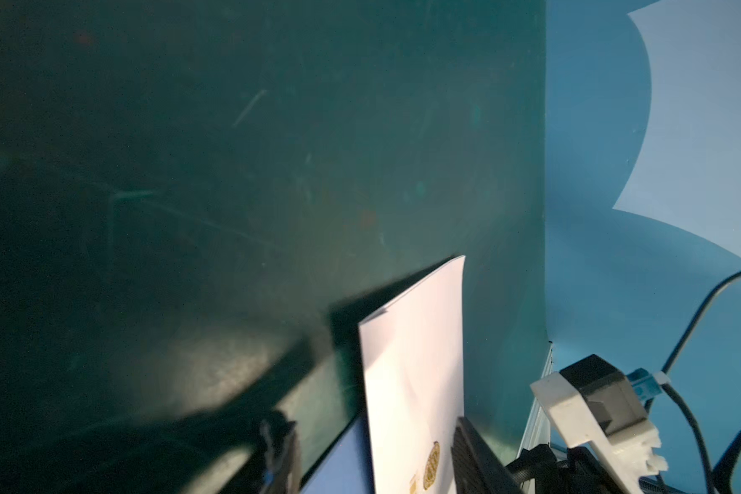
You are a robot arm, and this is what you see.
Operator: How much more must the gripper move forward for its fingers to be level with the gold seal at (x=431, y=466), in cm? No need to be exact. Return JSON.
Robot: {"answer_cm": 4}
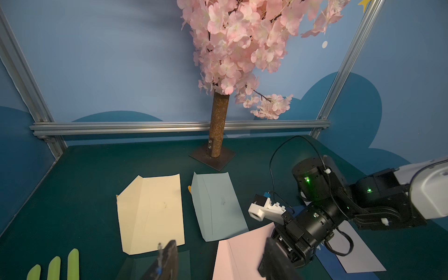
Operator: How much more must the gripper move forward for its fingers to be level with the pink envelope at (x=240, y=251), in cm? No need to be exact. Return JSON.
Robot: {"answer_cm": 15}
